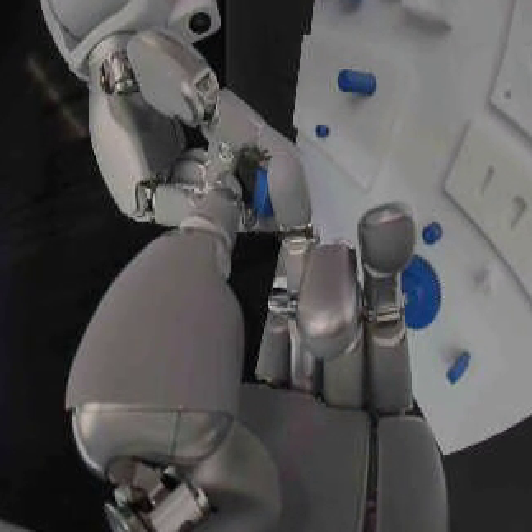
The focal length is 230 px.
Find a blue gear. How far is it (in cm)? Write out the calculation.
Location: (417, 294)
Opposite edges: (418, 255), (425, 326)
Size in the image = √((425 - 418)² + (326 - 255)²) = 71 px
True size ≈ 5.3 cm
Distance = focal length × true size / size in the image = 230 × 5.3 / 71 = 17.2 cm
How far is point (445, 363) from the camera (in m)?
0.158
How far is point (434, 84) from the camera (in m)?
0.118
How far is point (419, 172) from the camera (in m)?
0.155
